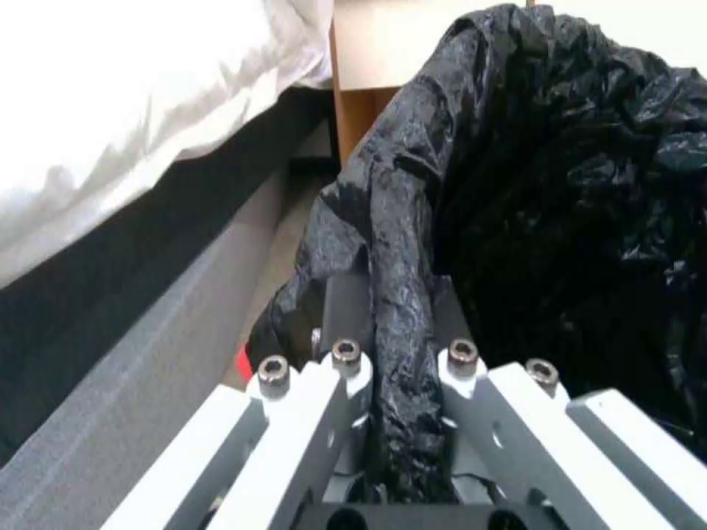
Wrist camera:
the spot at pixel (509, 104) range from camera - 150 mm
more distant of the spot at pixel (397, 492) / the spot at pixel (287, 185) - the spot at pixel (287, 185)
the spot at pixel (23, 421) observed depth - 314 mm
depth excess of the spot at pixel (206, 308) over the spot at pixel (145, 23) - 188 mm
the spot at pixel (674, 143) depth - 160 mm
